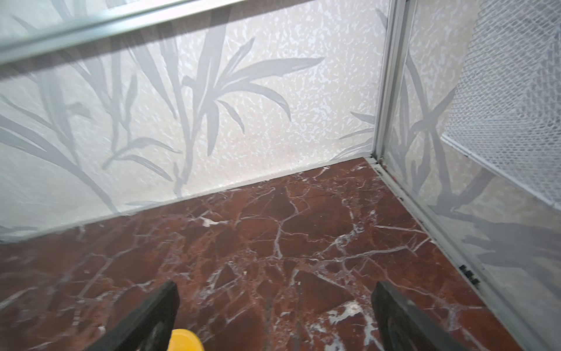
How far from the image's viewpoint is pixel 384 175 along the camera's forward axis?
1.655 ft

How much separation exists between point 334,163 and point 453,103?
277mm

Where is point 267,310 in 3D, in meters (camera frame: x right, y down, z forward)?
(-0.010, 0.201, 0.319)

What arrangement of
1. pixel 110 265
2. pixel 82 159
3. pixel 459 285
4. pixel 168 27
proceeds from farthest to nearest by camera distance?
pixel 82 159, pixel 110 265, pixel 168 27, pixel 459 285

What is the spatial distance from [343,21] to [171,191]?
0.596 metres

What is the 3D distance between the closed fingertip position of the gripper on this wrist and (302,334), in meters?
0.257

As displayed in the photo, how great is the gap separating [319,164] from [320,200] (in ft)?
0.438

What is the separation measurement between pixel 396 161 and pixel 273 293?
0.447 meters

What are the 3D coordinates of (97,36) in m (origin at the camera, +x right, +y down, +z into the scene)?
(-0.306, -0.230, 0.344)

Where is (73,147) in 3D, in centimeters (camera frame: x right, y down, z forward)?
(-49.3, -6.9, 48.7)

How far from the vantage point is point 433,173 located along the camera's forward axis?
418 millimetres

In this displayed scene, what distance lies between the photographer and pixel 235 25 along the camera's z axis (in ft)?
1.283

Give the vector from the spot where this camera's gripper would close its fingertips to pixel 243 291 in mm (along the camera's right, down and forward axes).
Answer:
(-51, 138, 253)

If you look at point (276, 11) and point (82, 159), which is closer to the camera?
point (276, 11)

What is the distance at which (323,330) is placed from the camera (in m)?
0.286

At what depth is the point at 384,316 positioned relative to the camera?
84mm

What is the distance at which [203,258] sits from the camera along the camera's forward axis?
41.3 cm

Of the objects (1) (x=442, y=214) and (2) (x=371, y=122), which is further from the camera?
(2) (x=371, y=122)

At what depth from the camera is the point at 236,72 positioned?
44.0cm

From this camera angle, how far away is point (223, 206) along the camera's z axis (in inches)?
20.17

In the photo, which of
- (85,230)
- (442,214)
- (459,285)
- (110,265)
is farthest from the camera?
(85,230)

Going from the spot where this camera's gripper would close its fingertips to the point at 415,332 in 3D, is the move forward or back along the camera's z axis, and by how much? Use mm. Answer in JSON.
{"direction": "back", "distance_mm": 28}

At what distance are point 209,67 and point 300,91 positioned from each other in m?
0.211

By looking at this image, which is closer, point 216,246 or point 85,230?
point 216,246

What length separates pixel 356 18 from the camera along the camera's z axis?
0.407 metres

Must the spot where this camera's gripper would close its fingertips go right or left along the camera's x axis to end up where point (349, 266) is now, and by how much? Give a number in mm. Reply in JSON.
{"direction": "right", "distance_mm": 133}

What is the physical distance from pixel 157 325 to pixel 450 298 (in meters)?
0.381
